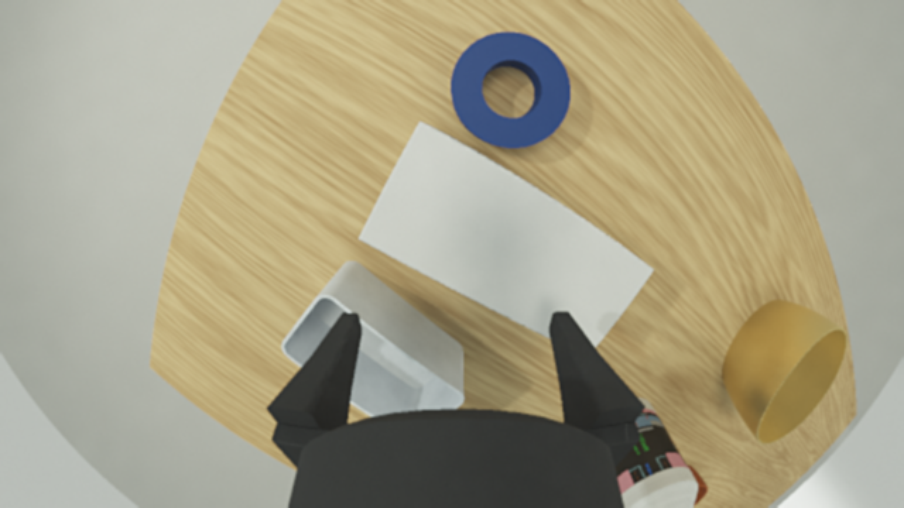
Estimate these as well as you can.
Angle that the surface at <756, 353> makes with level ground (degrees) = 83
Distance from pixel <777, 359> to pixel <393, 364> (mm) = 305
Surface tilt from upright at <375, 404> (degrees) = 0
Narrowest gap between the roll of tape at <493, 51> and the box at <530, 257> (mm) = 7
